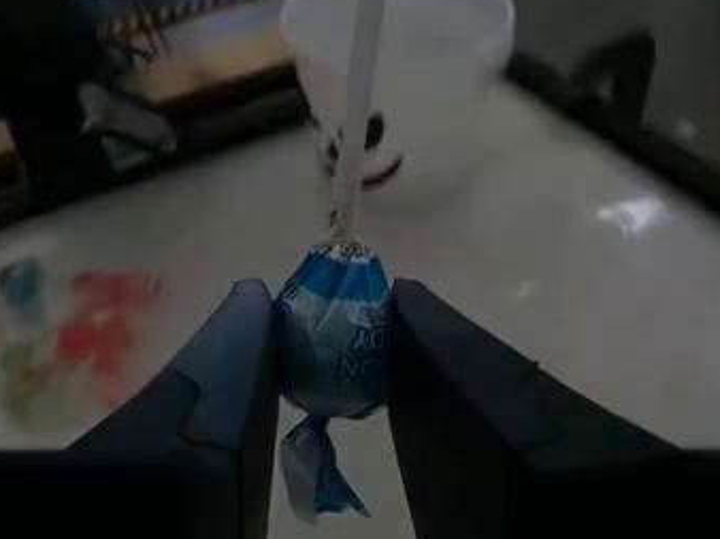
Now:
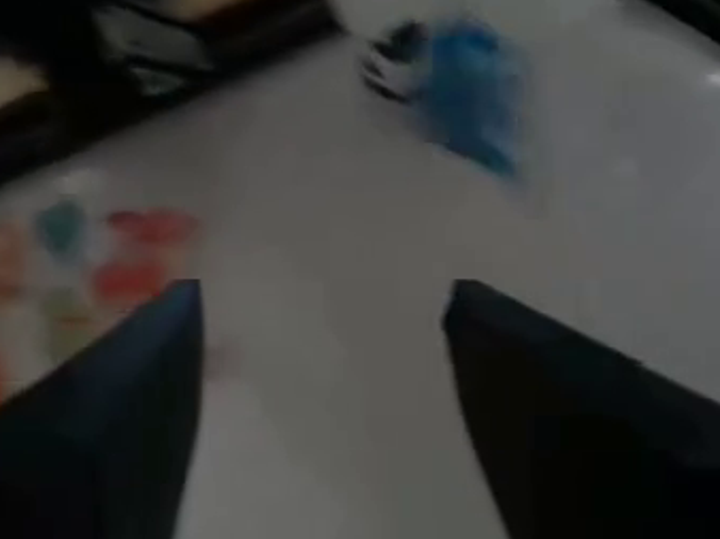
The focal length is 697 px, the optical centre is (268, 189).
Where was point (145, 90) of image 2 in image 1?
[116, 161]
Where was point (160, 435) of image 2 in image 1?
on the gripper
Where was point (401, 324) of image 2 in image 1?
hidden
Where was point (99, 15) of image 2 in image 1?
[82, 89]
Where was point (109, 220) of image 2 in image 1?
[74, 281]
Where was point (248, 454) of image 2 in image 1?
hidden
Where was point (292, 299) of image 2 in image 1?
hidden
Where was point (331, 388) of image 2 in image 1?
hidden
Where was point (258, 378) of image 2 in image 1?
hidden
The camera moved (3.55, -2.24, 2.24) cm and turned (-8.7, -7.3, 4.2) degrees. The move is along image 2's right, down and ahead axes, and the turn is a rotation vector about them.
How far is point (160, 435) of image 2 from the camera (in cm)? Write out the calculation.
Match in image 1: it moves with the camera, so can't triangulate
Depth by eye ≈ 7.7 cm
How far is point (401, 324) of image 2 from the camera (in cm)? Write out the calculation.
Match in image 1: hidden, so can't triangulate
Depth by eye ≈ 34.7 cm
